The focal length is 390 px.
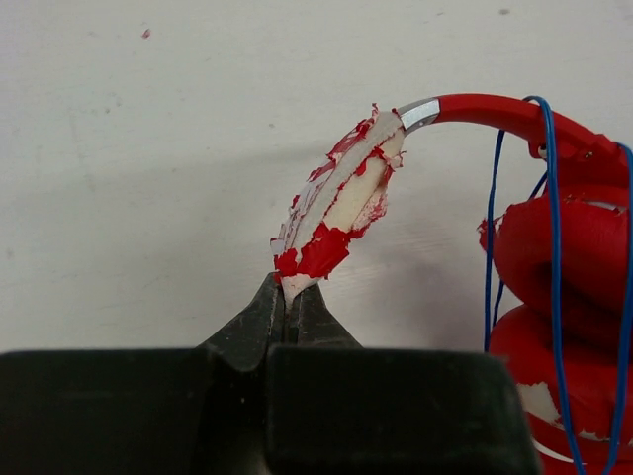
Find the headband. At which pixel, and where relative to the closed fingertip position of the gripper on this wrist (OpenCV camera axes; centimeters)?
[336,203], offset (1.4, -2.9, -2.6)

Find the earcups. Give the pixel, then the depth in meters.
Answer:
(568, 278), 0.148 meters

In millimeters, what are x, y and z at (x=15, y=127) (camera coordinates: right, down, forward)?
(-197, -76, 257)

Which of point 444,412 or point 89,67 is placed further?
point 89,67

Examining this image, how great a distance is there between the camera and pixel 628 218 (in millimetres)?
132

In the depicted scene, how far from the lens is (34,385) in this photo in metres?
0.03

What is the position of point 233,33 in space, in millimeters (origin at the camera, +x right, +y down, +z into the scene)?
(-56, -156, 289)

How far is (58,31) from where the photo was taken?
0.28 metres

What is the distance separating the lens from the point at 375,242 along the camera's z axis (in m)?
0.27

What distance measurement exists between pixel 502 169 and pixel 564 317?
0.16 meters

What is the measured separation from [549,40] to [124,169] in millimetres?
349

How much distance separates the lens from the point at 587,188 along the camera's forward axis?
147mm

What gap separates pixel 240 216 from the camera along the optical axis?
0.26 metres

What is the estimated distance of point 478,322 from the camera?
0.26 meters

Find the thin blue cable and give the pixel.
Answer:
[490, 248]

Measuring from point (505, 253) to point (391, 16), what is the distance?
0.23 m

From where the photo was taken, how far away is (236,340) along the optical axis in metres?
0.08

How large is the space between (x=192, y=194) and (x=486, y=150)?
0.708 ft

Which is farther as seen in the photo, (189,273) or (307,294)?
(189,273)

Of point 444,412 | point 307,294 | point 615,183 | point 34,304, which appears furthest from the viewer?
point 34,304
